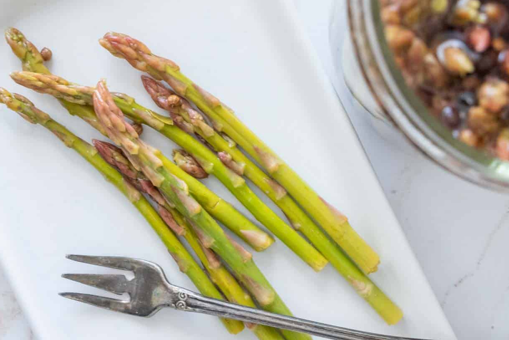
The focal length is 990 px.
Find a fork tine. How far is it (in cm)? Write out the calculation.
Location: (107, 262)
Opposite edges: (65, 256), (140, 264)
Size in pixels = sqrt((140 - 65)^2 + (264 - 256)^2) = 75 px
Actual size ≈ 2.2 cm
Distance = focal length * actual size / size in pixels = 990 * 2.2 / 75 = 29.0 cm
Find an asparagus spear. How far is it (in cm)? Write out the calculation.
Location: (191, 148)
Opposite edges: (24, 71), (326, 261)
Size in pixels = sqrt((326 - 24)^2 + (261 - 71)^2) = 357 px
Actual size ≈ 10.4 cm
Distance = focal length * actual size / size in pixels = 990 * 10.4 / 357 = 28.8 cm
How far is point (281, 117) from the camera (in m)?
0.30
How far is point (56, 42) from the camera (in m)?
0.29
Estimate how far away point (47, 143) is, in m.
0.30
